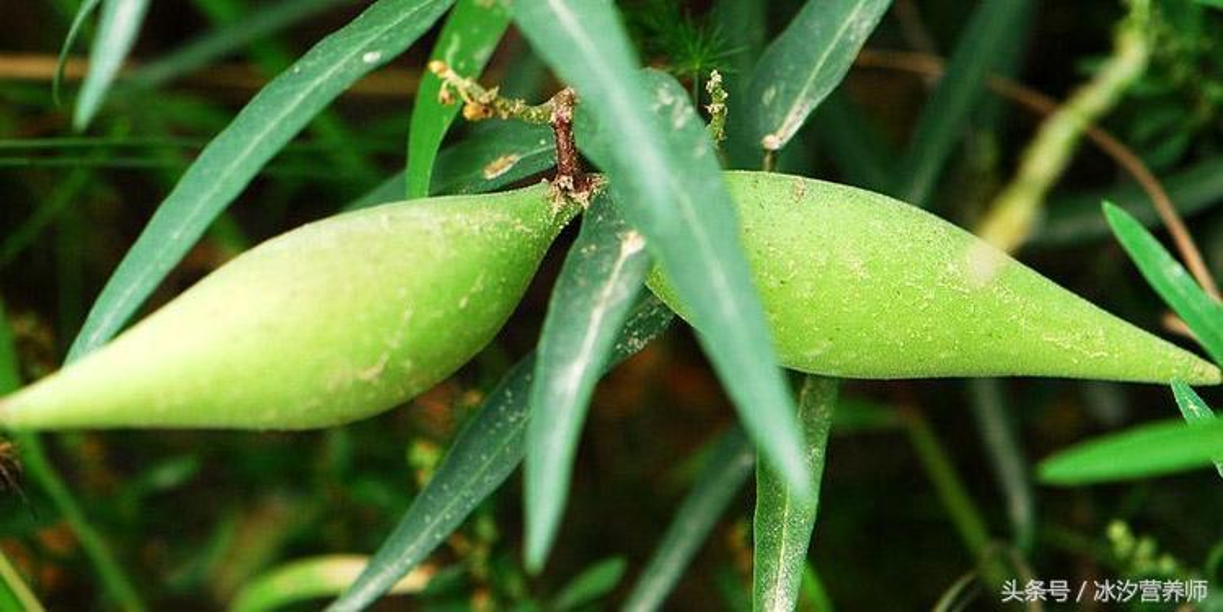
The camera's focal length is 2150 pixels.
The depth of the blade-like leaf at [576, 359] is 18.3 cm.
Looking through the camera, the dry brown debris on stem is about 20.8 cm away.
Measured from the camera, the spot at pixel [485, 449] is 22.9 cm away.
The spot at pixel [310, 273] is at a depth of 18.8 cm.
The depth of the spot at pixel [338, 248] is 19.1 cm.
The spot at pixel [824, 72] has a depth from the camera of 23.7 cm.
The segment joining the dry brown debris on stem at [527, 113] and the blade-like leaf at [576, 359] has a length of 3.5 cm.
